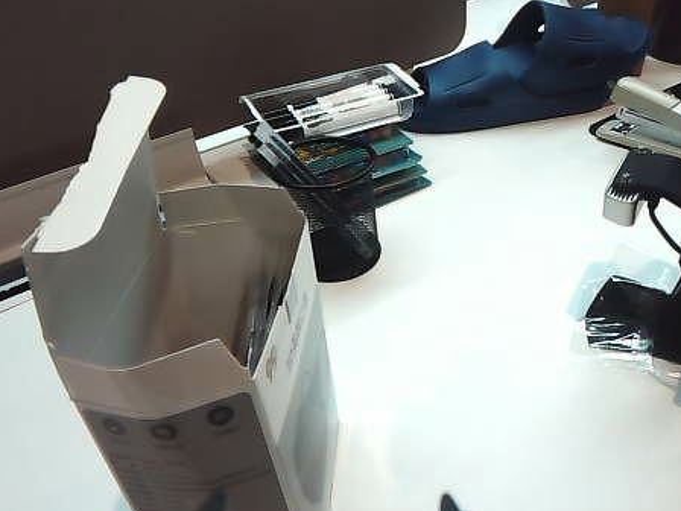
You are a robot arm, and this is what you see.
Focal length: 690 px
Question: Distance from the spot at column 177, row 368 to the spot at column 14, row 22? [cm] Number only.
Answer: 51.0

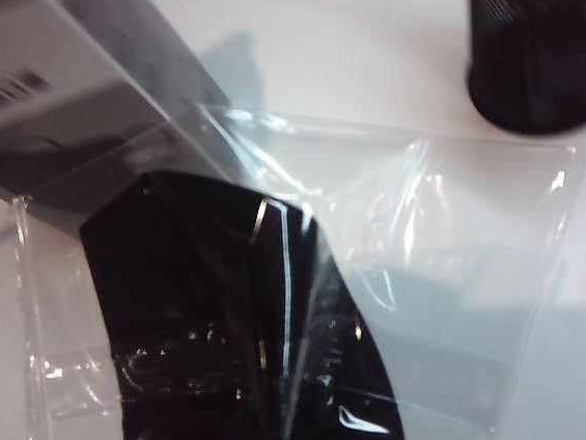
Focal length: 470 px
Question: Distance from the spot at column 325, row 148 to the spot at column 418, row 174? [cm] Number only.
Answer: 6.3

